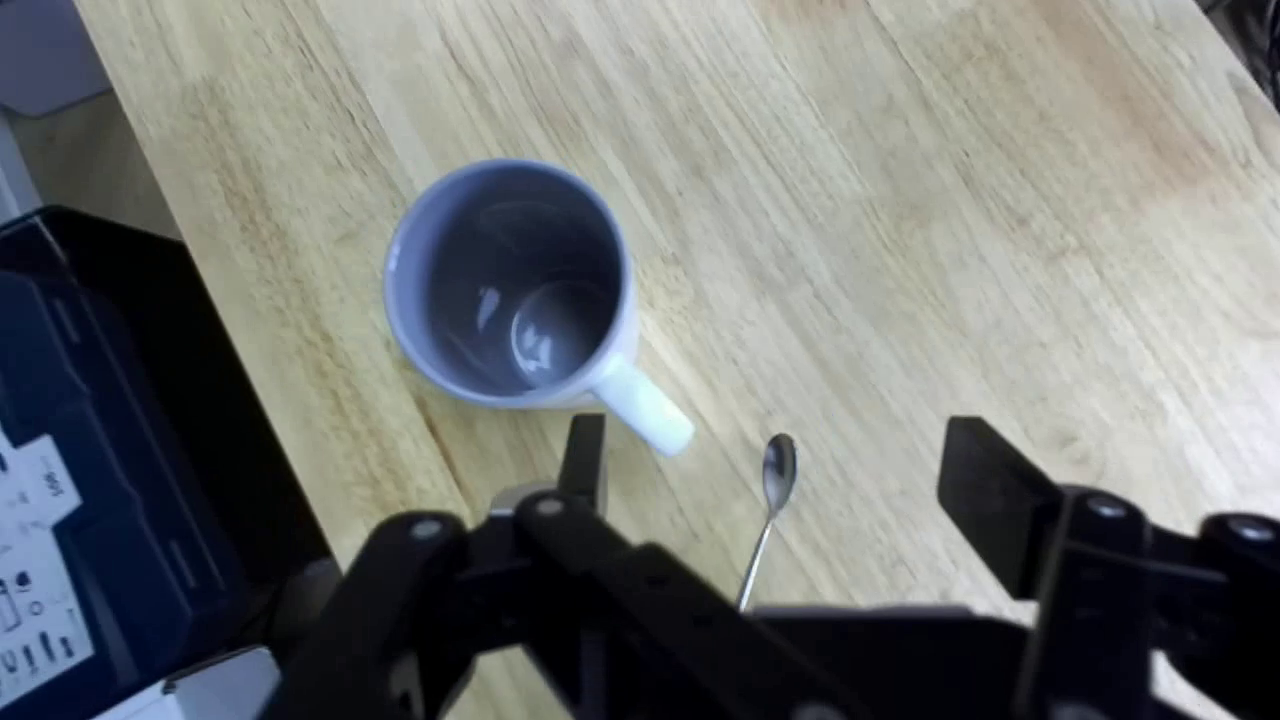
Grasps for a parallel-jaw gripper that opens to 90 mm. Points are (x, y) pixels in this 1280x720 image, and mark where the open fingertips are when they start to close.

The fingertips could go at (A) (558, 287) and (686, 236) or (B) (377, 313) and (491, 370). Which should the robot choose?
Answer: A

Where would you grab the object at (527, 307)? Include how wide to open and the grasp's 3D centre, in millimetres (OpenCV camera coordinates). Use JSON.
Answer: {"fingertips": [[422, 385], [659, 322]], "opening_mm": 90, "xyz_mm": [-38, -3, 268]}

